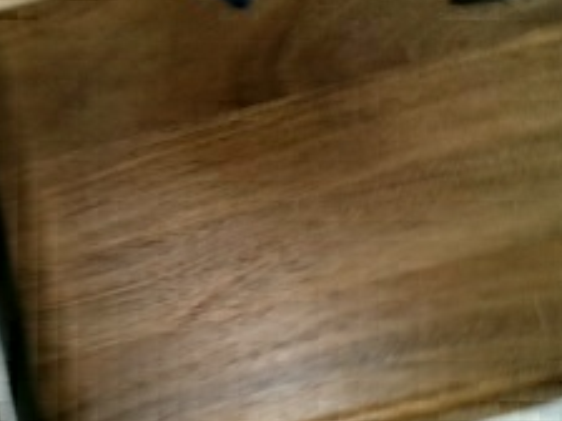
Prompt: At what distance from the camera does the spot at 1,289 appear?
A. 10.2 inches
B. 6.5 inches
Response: A. 10.2 inches

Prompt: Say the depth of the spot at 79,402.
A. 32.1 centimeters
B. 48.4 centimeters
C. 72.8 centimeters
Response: A. 32.1 centimeters

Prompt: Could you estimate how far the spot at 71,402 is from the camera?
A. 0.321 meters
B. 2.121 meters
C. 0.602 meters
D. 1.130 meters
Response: A. 0.321 meters

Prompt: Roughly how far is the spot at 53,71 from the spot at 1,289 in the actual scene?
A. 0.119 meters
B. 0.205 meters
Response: A. 0.119 meters

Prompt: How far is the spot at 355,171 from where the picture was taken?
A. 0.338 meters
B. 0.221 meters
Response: A. 0.338 meters

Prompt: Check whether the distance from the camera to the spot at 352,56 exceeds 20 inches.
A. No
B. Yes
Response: A. No

